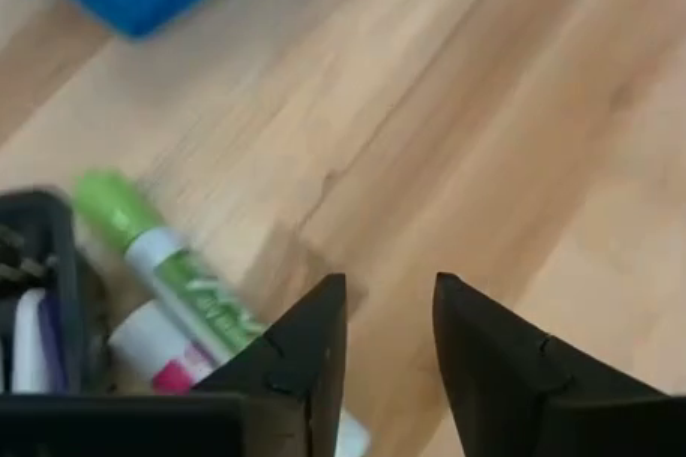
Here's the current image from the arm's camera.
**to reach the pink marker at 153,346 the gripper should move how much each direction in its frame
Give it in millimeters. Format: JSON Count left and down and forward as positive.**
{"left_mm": 71, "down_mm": 36, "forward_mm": 32}

